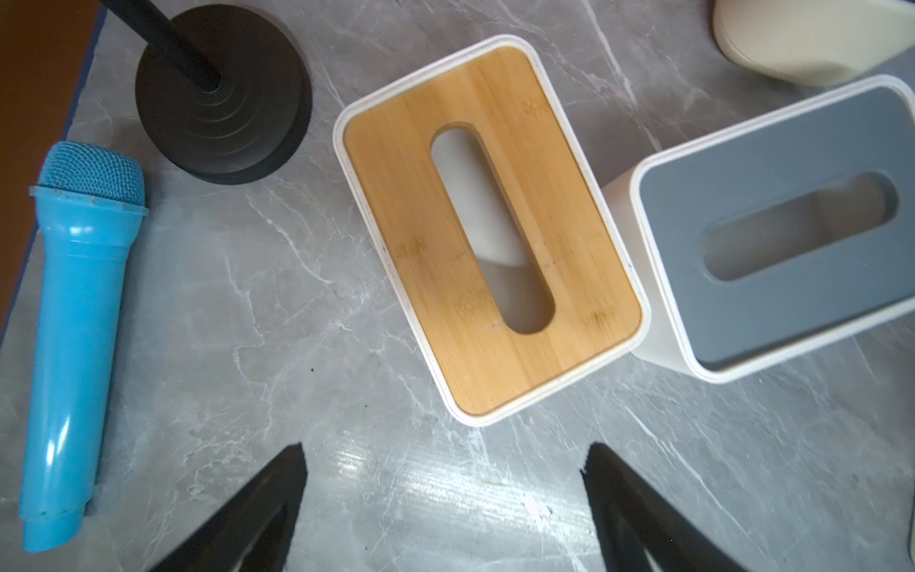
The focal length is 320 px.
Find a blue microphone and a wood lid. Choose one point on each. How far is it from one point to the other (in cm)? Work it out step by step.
Blue microphone: at (80, 337), depth: about 19.6 cm
Wood lid: at (490, 227), depth: about 23.6 cm
Offset across the image: about 26.5 cm
Depth offset = 23.6 - 19.6 = 4.0 cm
Distance = sqrt(offset across the image^2 + depth offset^2) = sqrt(26.5^2 + 4.0^2) = 26.8 cm
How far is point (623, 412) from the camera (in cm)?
23.5
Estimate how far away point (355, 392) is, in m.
0.23
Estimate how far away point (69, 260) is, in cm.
18.9
